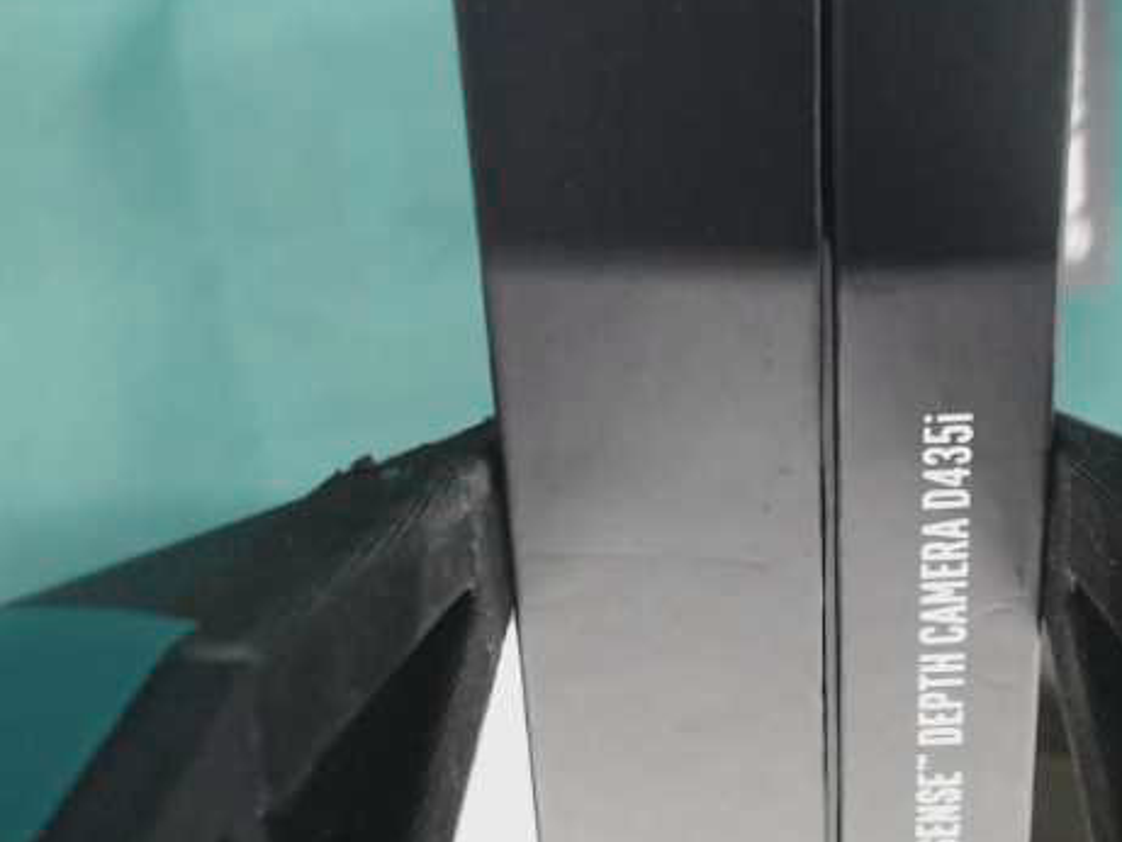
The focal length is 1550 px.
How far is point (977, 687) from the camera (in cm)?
15.9
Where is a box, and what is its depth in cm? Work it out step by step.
Location: (780, 378)
Edge pixels: (495, 368), (1052, 368)
Size in pixels = 1052 - 495 = 557 px
Physical size ~ 5.3 cm
Distance = focal length * physical size / size in pixels = 1550 * 5.3 / 557 = 14.7 cm
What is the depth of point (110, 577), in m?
0.112
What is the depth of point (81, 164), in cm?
44.8
